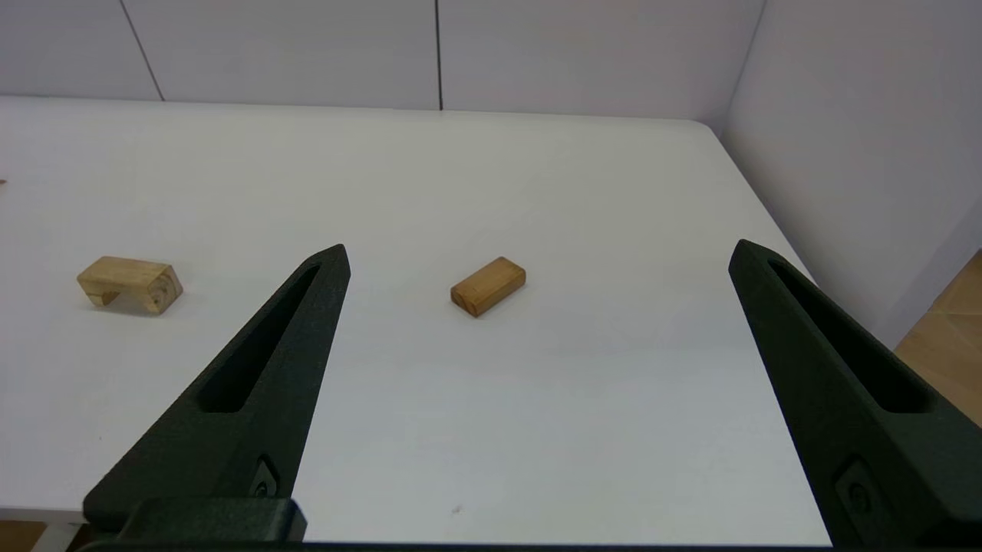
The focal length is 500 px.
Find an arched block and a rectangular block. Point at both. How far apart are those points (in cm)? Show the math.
Arched block: pixel (129, 284), depth ≈ 35.6 cm
Rectangular block: pixel (489, 286), depth ≈ 38.6 cm
Offset across the image ≈ 26.1 cm
Depth offset = 38.6 - 35.6 = 3.0 cm
Distance = sqrt(offset across the image^2 + depth offset^2) = sqrt(26.1^2 + 3.0^2) = 26.3 cm
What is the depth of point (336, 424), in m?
0.307
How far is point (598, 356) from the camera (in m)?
0.353
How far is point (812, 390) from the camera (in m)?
0.089
